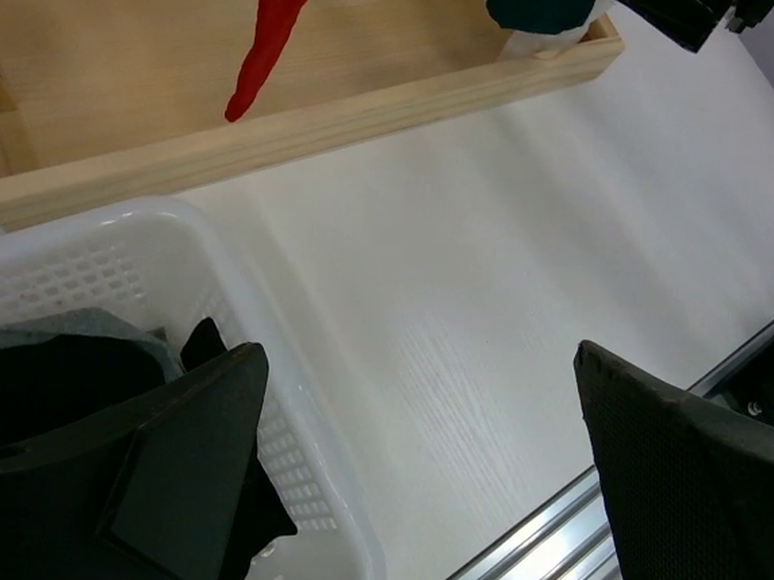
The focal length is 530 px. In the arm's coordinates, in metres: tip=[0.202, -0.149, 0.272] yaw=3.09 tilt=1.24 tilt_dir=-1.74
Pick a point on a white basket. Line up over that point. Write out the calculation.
White basket: at (295, 449)
Going straight down, the gripper lands at: (309, 430)
Offset right in the picture: about -0.016 m
Offset up in the picture: about -0.018 m
Picture right, in the arm's axes = (cos(yaw), sin(yaw)) = (cos(3.09), sin(3.09)) = (-0.999, 0.052)
Picture up, in the arm's axes = (-sin(yaw), cos(yaw)) = (-0.052, -0.999)
Move = offset right * picture right + offset up * picture up = -0.016 * (-0.999, 0.052) + (-0.018) * (-0.052, -0.999) = (0.017, 0.017) m
New position = tip + move = (0.202, -0.149) + (0.017, 0.017) = (0.219, -0.132) m
Length of the move = sqrt(0.017^2 + 0.017^2) = 0.024 m
Already lined up (within 0.02 m)? 0.024 >= 0.02, so no
